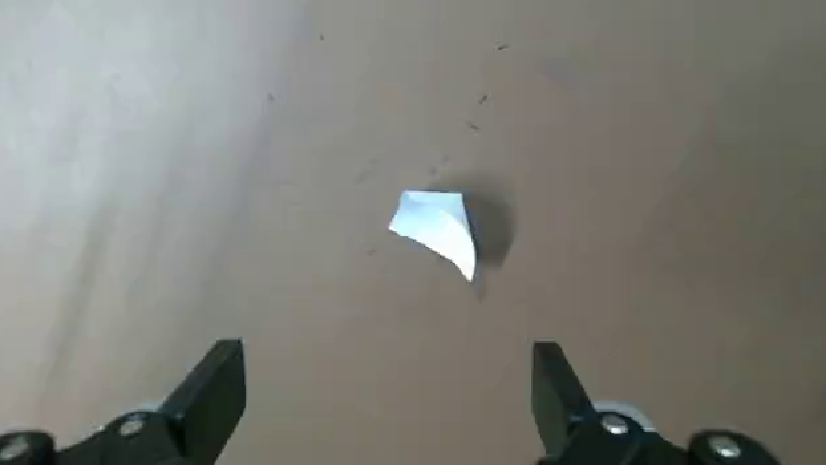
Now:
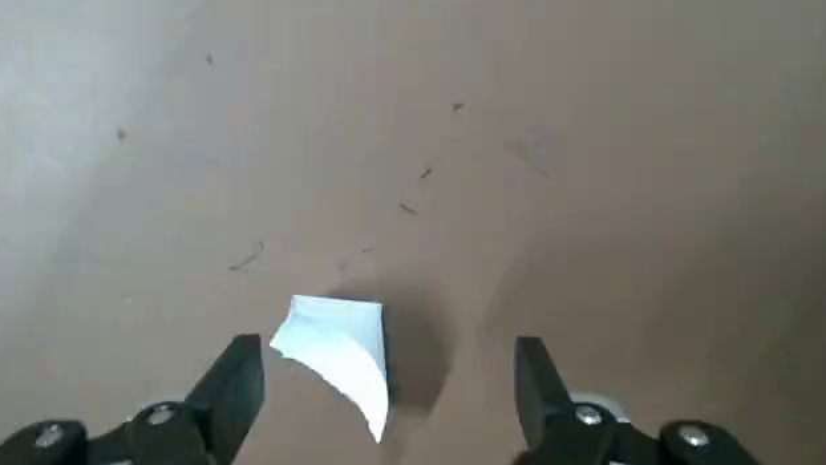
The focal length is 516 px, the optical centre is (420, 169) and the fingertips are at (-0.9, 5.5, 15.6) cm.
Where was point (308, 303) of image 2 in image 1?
[414, 195]
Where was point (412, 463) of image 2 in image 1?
[494, 299]
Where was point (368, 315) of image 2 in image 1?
[455, 200]
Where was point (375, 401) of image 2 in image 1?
[466, 258]
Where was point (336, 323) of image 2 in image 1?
[435, 206]
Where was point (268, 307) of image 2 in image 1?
[385, 202]
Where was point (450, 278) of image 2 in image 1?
[509, 171]
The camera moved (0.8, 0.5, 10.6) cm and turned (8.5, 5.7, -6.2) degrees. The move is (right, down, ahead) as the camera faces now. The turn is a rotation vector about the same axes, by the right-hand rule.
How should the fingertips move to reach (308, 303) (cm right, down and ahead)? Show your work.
Match in image 1: (414, 195)
Lens distortion: small
Corrected for the turn = (414, 195) rotated by (-8.5, -5.7, 6.2) degrees = (355, 270)
Shift in x = 355 - 308 = 47 px
Pixels from centre = 355 - 420 = -65 px
Depth = (focal length * move right - pixels from centre * move ahead) / shift = (516 * 0.8 - (-65) * 10.6) / 47 = (412.8 - (-689)) / 47 = 1101.8 / 47 = 23.4 cm
Right of the camera = (x - centre x) * depth / focal length = (308 - 420) * 23.4 / 516 = -5.1 cm
Down from the camera = (y - centre y) * depth / focal length = (303 - 169) * 23.4 / 516 = 6.1 cm
Offset = (right, down, depth) - fingertips = (-5.1, 6.1, 23.4) - (-0.9, 5.5, 15.6) = (-4.2, 0.6, 7.8) cm
Would the fingertips close on that exact spot? no
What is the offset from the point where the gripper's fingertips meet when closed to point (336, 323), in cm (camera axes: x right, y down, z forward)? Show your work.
Match in image 1: (435, 206)
Lens distortion: small
Corrected for the turn = (435, 206) rotated by (-8.5, -5.7, 6.2) degrees = (375, 283)
Shift in y = 283 - 323 = -40 px
Pixels from centre = 283 - 169 = 114 px
Depth = (focal length * move down - pixels from centre * move ahead) / shift = (516 * 0.5 - 114 * 10.6) / (-40) = (258 - 1208.4) / (-40) = -950.4 / (-40) = 23.8 cm
Right of the camera = (x - centre x) * depth / focal length = (336 - 420) * 23.8 / 516 = -3.9 cm
Down from the camera = (y - centre y) * depth / focal length = (323 - 169) * 23.8 / 516 = 7.1 cm
Offset = (right, down, depth) - fingertips = (-3.9, 7.1, 23.8) - (-0.9, 5.5, 15.6) = (-3.0, 1.6, 8.2) cm
Would the fingertips close on that exact spot? no
